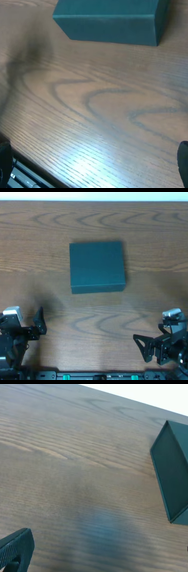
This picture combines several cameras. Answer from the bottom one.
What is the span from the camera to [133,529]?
0.806ft

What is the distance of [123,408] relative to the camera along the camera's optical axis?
498mm

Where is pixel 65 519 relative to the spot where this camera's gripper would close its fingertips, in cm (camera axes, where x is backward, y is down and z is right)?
(-14.2, 2.2, -4.7)

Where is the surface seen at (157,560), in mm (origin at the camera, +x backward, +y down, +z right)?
(-221, 112, 86)

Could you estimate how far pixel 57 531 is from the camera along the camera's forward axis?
0.736ft

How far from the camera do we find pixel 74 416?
1.355 ft

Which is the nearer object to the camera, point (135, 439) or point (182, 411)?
point (135, 439)

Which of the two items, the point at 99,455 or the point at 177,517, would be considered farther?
the point at 99,455

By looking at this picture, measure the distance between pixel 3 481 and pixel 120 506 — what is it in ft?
0.582

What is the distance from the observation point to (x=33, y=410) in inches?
15.47

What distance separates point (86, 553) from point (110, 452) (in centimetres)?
20.8

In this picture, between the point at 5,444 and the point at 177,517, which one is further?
the point at 5,444

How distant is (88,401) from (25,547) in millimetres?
461

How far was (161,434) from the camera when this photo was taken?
0.339 meters

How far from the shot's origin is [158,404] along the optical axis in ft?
1.914

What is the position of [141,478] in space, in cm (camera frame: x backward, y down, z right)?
(-31.9, 0.0, 9.2)

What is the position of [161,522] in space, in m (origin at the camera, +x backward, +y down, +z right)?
(-0.262, 0.072, 0.109)

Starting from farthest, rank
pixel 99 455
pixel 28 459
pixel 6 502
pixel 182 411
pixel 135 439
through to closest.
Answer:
pixel 182 411 → pixel 135 439 → pixel 99 455 → pixel 28 459 → pixel 6 502

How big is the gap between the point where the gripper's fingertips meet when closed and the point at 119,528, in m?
0.156

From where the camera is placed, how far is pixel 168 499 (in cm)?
28.0

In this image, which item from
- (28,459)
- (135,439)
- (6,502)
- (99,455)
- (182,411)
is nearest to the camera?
(6,502)

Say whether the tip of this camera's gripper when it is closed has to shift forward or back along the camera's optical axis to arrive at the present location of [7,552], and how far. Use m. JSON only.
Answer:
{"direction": "back", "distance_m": 0.018}

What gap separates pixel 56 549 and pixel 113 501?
0.359ft

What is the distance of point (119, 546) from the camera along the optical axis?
0.741 feet

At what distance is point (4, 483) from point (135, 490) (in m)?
0.208

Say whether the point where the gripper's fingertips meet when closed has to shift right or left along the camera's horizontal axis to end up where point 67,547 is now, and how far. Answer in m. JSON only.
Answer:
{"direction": "left", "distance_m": 0.041}

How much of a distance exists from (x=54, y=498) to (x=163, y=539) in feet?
0.568
